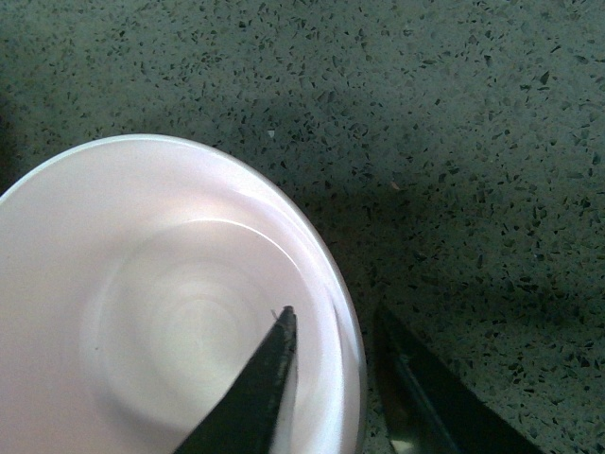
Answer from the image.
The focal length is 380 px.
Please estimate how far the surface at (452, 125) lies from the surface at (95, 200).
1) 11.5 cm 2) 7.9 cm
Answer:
1
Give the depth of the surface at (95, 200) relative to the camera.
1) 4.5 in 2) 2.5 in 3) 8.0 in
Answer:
1
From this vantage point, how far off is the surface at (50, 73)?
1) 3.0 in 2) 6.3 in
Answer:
2
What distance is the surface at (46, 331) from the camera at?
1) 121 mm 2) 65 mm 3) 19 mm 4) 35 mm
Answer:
1
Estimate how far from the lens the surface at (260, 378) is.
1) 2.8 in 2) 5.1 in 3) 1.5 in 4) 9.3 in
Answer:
1
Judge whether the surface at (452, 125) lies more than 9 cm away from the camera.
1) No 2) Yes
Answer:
2
